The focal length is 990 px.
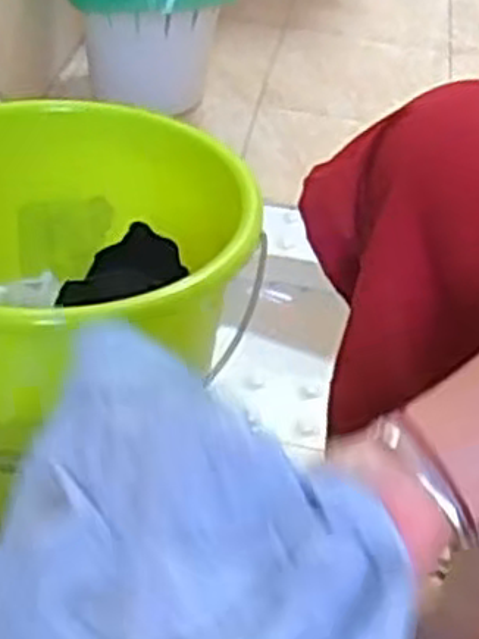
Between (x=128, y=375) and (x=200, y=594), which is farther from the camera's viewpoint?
(x=128, y=375)

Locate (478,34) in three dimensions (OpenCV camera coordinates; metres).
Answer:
(0.444, -0.531, 1.815)

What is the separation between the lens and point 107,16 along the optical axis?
1.284 metres

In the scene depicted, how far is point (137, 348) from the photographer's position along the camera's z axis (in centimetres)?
43.1

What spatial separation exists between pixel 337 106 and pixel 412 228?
1090 mm

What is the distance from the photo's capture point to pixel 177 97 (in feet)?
4.965

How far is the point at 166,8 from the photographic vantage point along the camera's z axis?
126.1cm

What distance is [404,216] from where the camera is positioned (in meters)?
0.537

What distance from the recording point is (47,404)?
698mm

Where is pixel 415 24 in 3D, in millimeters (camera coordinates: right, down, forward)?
(333, -562, 1850)

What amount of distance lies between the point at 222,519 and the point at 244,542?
1.2 cm

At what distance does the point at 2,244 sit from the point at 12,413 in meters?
0.244

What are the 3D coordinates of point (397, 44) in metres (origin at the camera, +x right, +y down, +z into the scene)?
(0.290, -0.506, 1.794)

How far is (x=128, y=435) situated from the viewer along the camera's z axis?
397mm

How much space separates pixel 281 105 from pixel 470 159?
39.95 inches

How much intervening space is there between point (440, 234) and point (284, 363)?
0.597 metres

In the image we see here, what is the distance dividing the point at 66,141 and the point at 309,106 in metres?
0.753

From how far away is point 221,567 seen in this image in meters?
0.361

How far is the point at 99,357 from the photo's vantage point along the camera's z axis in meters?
0.436
